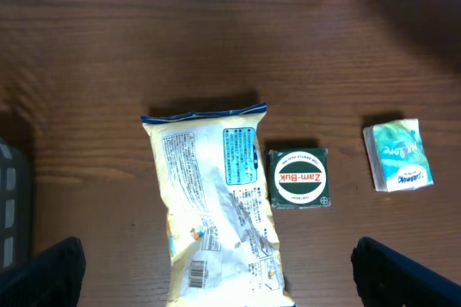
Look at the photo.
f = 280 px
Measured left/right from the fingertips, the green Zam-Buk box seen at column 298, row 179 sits 8.8 centimeters right.
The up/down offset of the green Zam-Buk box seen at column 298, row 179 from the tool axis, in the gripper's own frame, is 8.2 centimeters down.
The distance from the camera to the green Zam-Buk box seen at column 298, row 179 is 29.7 centimeters.
